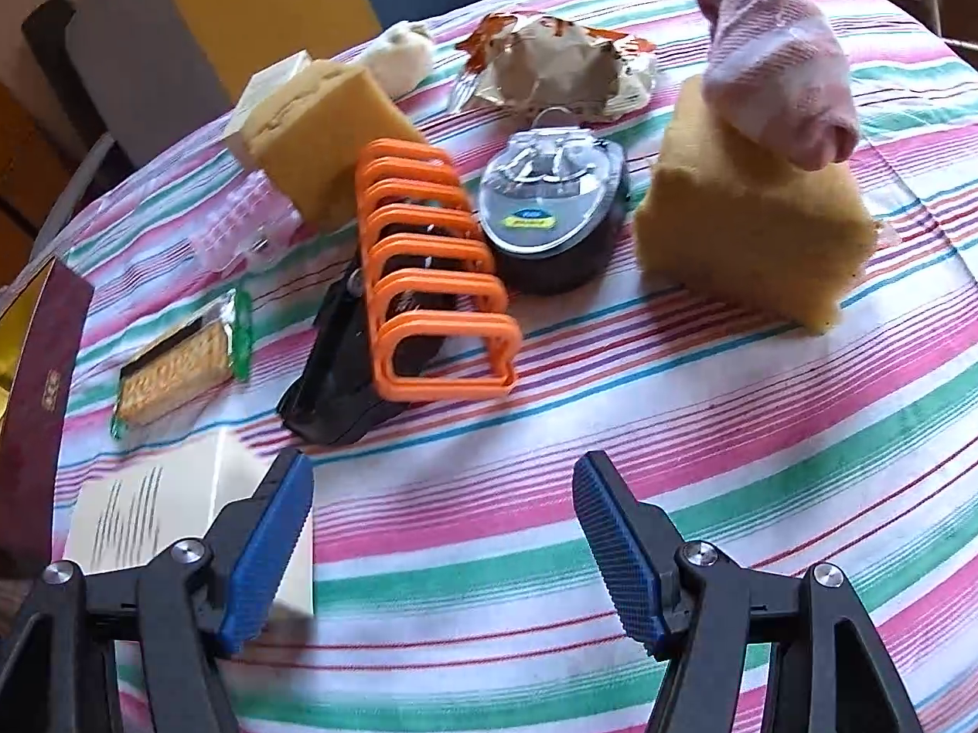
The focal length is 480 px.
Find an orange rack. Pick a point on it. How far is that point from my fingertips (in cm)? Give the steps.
Where the fingertips would meet: at (444, 462), depth: about 12.9 cm
Orange rack: at (409, 190), depth: about 18.4 cm
Forward = object depth - fingertip depth = 18.4 - 12.9 = 5.5 cm
Right of the fingertips: about -1.3 cm
Down from the fingertips: about -9.3 cm
Straight-line distance = sqrt(forward^2 + right^2 + down^2) = sqrt(5.5^2 + (-1.3)^2 + (-9.3)^2) = 10.9 cm
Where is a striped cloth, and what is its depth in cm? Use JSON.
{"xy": [465, 653], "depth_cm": 11.9}
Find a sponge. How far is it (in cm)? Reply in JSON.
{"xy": [310, 130], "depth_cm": 20.2}
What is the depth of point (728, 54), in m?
0.10
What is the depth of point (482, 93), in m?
0.21
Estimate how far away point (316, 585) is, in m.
0.15
